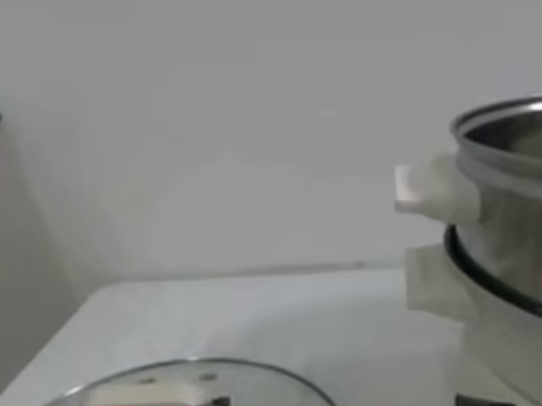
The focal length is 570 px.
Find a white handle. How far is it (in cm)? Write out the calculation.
Pixel: (438, 192)
Endpoints: (395, 190), (479, 190)
Apparent size = 479 - 395 = 84 px
Actual size: about 4.7 cm
Distance from the camera = focal length * actual size / apparent size = 570 * 4.7 / 84 = 31.9 cm
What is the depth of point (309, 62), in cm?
61.8
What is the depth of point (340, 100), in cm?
63.2
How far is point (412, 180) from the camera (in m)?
0.33
